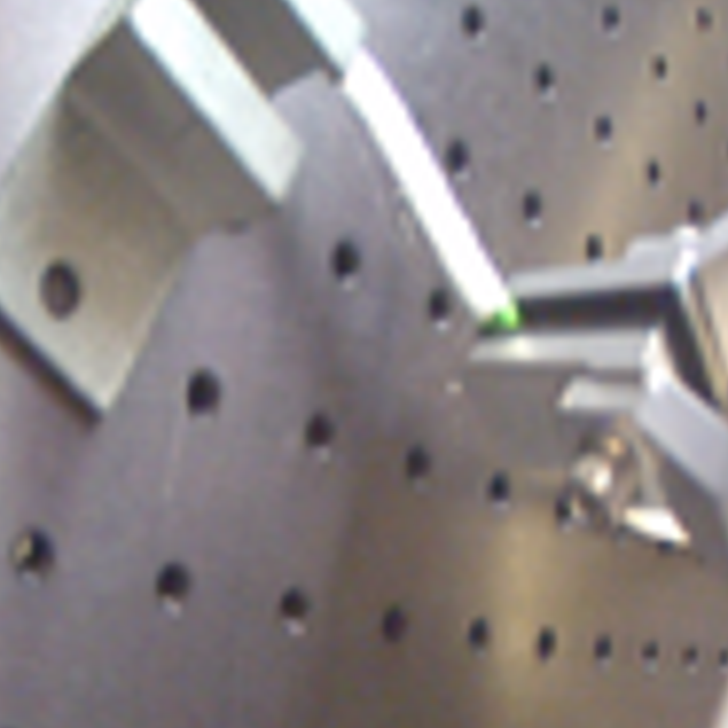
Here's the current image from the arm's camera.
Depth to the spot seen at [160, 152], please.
12.0 cm.

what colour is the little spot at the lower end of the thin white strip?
it's bright green.

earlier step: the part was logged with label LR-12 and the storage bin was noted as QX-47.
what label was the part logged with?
LR-12

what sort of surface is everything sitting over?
a grey metal-looking board

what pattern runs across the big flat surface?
rows of small dark holes

